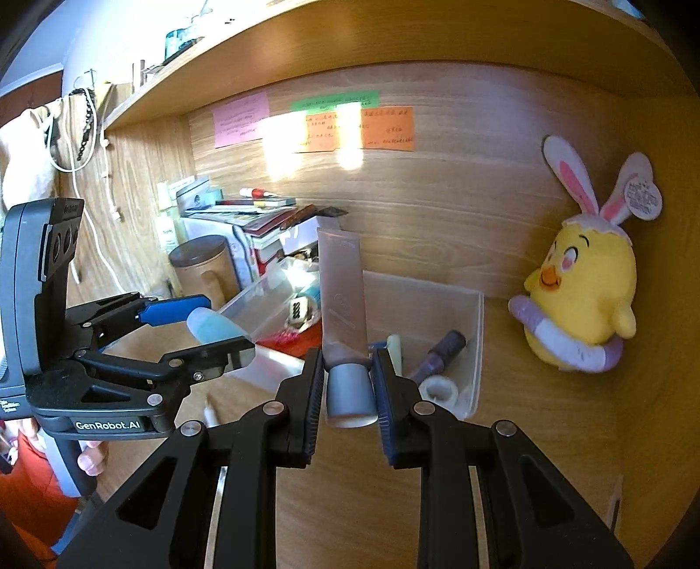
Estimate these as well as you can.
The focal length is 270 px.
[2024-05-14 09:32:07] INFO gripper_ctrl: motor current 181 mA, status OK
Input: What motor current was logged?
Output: 181 mA
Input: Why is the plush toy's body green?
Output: It's yellow, not green
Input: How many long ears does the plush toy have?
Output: The plush toy has two long ears.
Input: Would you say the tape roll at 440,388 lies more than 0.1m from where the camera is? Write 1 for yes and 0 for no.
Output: 1
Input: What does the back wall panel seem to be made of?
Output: Wood or wood laminate
